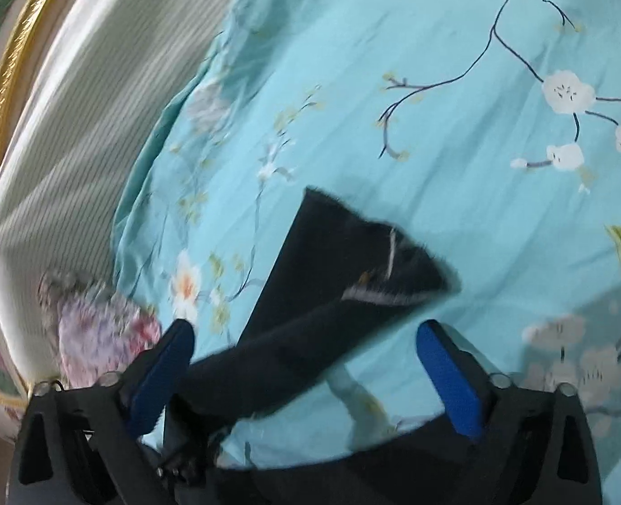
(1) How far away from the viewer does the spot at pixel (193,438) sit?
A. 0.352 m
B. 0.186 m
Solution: B
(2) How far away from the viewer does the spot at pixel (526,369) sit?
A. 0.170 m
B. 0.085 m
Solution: B
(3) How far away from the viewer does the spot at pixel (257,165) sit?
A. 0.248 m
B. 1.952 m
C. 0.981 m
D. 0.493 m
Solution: A
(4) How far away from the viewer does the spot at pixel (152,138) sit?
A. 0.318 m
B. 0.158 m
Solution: A
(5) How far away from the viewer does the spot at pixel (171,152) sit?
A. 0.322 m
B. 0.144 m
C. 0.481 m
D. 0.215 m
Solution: A
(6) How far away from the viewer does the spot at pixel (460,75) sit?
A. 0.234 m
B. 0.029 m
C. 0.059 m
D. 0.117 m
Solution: D
